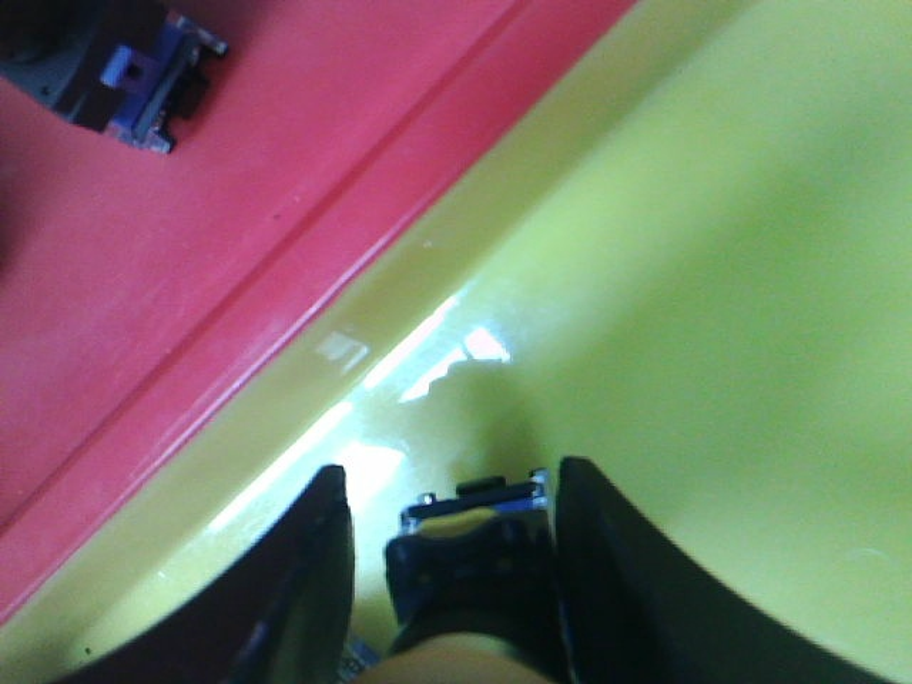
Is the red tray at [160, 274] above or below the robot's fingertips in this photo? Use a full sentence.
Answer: The red tray at [160, 274] appears above the robot's fingertips in the photo.
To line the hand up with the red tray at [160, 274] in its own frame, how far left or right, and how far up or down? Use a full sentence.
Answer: To line the gripper up with the red tray at [160, 274] in its own frame, it should move 7.5cm left and 2.2cm up.
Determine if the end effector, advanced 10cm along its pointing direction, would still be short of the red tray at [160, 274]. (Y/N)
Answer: N.
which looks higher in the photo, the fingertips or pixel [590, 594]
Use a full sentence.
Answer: In the photo, the fingertips appear higher than pixel [590, 594].
